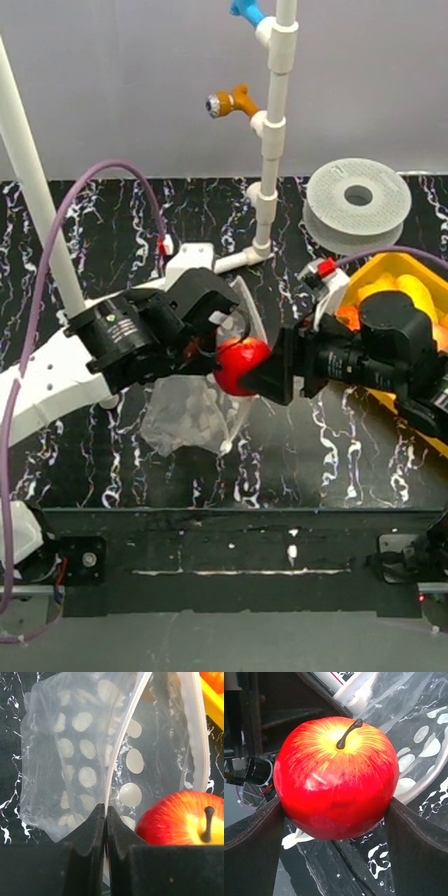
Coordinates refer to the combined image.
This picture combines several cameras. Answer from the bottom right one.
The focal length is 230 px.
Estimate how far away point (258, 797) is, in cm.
55.0
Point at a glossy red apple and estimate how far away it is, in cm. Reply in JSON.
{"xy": [336, 777], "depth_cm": 11.1}
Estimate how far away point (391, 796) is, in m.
0.130
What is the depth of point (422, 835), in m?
0.083
